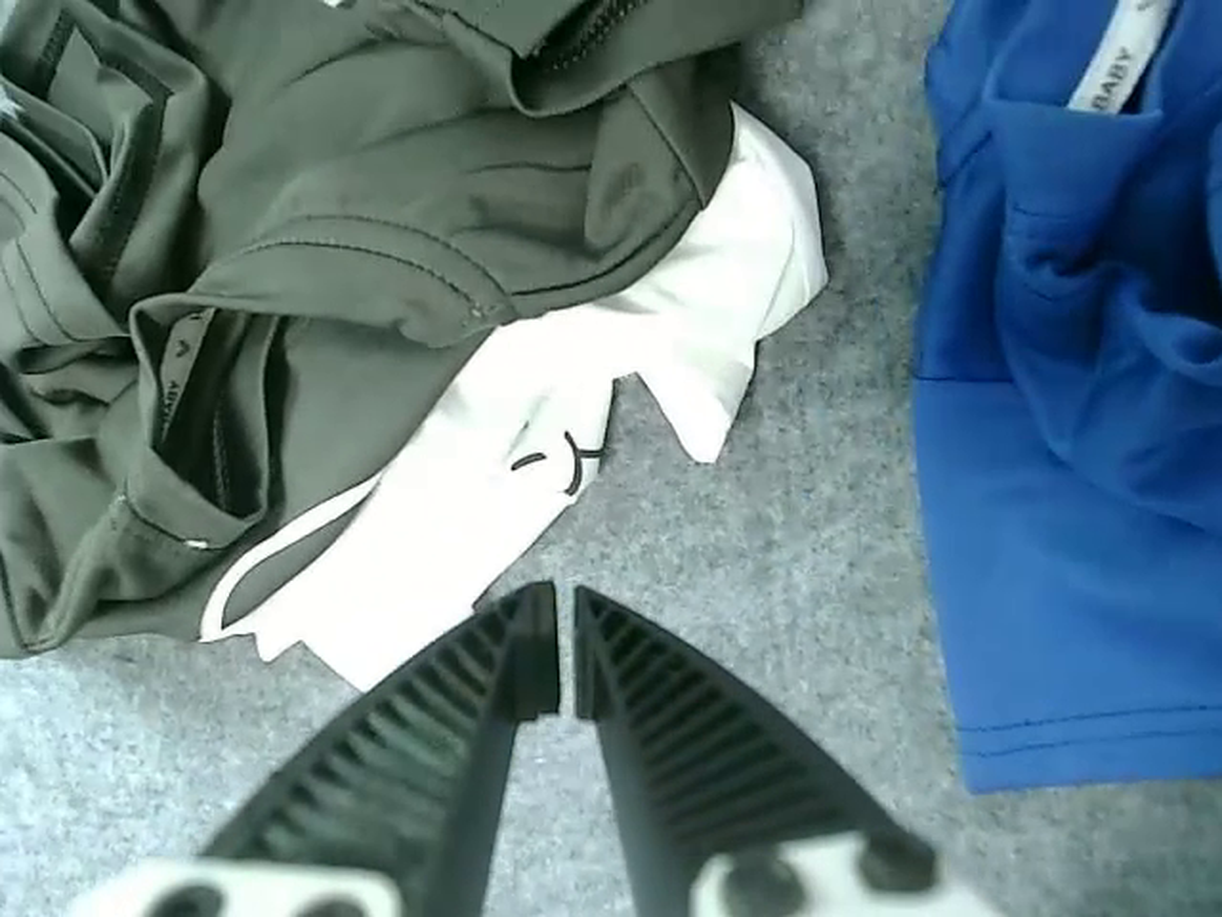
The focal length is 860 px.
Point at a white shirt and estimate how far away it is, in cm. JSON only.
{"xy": [499, 480], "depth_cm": 22.6}
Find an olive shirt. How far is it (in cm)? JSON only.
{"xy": [346, 251], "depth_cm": 19.2}
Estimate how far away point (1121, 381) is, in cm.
17.5
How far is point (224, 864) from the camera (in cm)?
7.7
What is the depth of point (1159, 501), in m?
0.186
